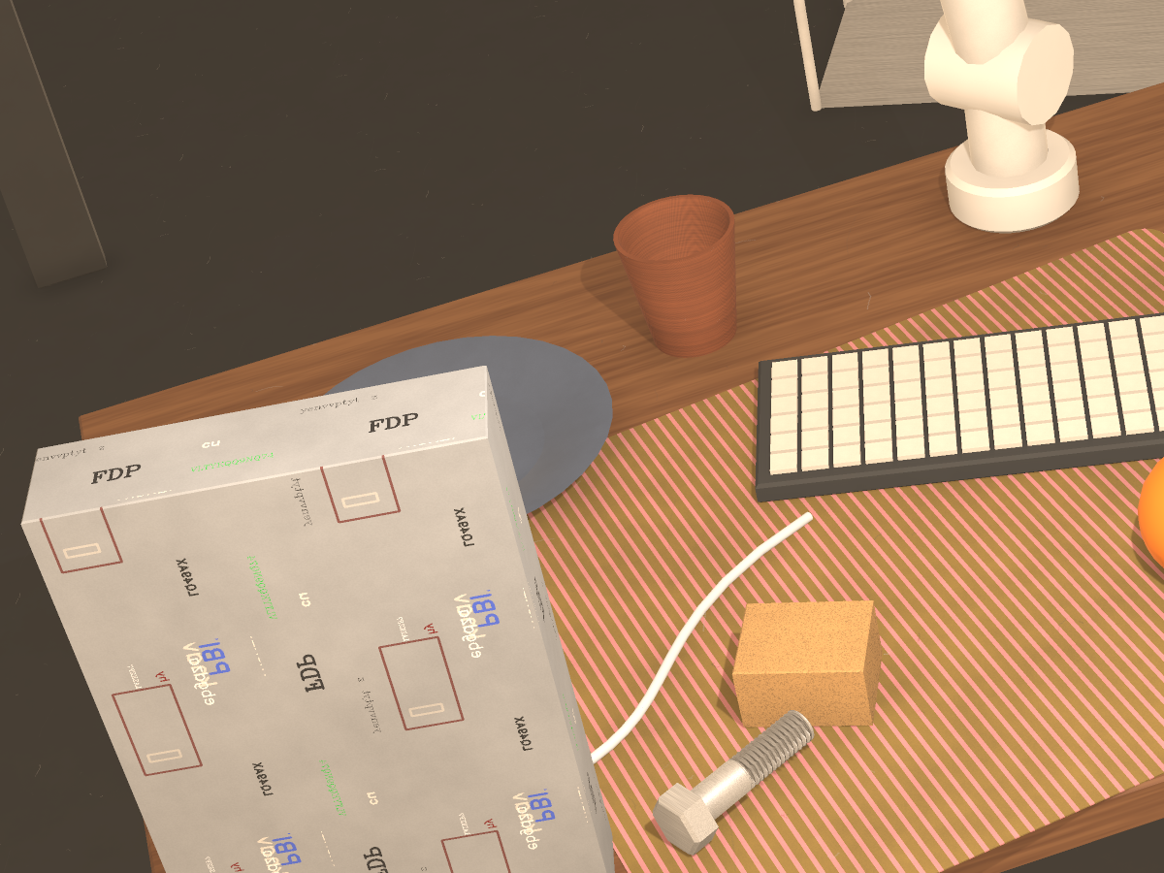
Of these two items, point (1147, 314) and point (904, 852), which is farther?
point (1147, 314)

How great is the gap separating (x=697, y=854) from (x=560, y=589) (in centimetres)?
24.0

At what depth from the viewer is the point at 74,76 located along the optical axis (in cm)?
363.7

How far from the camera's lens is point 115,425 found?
5.760ft

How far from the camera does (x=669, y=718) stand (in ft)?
4.644

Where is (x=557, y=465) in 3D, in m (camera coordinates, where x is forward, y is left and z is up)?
(1.601, 0.015, -0.018)

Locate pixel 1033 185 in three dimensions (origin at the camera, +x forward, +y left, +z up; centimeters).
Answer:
(170.6, -29.7, 16.5)

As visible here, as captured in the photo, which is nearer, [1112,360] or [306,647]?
[306,647]

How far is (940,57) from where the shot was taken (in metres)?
1.688

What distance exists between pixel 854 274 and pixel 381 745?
619 mm

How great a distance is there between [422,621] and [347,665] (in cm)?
4.4

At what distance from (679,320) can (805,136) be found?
149.3 centimetres

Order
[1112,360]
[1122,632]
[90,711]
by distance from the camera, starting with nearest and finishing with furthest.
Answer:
1. [1122,632]
2. [1112,360]
3. [90,711]

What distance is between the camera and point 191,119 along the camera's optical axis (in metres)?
3.462

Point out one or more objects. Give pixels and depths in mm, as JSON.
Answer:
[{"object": "box", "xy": [808, 662], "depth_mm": 1369}, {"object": "cup", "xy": [682, 272], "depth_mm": 1634}]

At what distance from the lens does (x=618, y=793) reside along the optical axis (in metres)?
1.376

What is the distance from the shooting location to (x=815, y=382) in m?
1.607

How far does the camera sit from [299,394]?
5.715 feet
